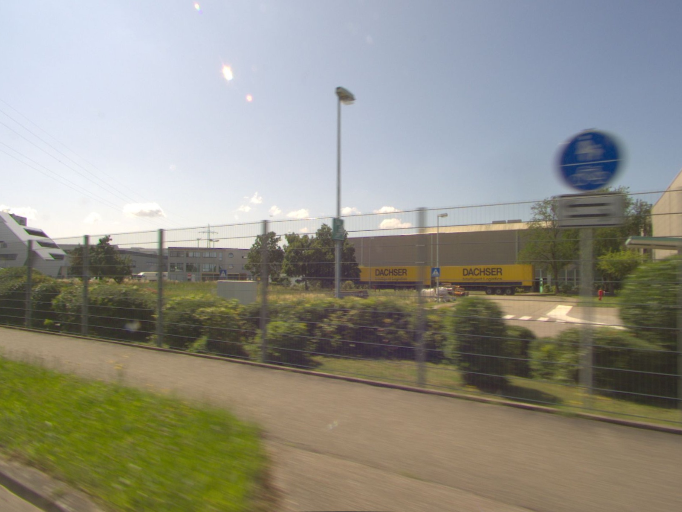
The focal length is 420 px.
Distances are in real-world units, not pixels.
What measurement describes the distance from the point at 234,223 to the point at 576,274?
71426 millimetres

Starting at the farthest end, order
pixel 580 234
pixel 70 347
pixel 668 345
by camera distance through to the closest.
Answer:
pixel 70 347 → pixel 668 345 → pixel 580 234

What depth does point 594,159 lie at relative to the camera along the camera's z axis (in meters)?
4.18

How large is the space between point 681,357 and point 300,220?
18.8 feet

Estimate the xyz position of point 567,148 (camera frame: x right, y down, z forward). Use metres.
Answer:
(2.32, -1.06, 4.31)

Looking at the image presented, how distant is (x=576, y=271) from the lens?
6637 cm

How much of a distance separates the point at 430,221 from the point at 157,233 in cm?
529

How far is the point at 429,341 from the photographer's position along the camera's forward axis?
8.19 m

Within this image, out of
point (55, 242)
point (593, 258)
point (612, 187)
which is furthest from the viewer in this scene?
point (593, 258)

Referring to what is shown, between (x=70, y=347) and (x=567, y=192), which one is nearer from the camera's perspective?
(x=567, y=192)

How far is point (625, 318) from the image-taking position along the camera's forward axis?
21.8ft

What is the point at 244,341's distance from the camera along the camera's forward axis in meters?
9.44

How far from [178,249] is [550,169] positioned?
5934 millimetres

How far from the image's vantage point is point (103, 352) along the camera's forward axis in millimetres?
7267

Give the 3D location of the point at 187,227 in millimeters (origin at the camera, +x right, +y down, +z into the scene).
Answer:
(-2678, -480, 7331)

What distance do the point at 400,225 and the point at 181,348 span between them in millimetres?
6310

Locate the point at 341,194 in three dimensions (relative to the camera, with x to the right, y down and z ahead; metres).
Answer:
(-0.01, -1.78, 12.63)

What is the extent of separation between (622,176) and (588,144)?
44cm

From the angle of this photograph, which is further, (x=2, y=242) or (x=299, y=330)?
(x=2, y=242)

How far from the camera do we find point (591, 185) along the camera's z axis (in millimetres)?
4177

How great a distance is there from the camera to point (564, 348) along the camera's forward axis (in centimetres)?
680

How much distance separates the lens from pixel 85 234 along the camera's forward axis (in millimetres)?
8884

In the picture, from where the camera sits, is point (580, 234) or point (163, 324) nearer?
point (580, 234)
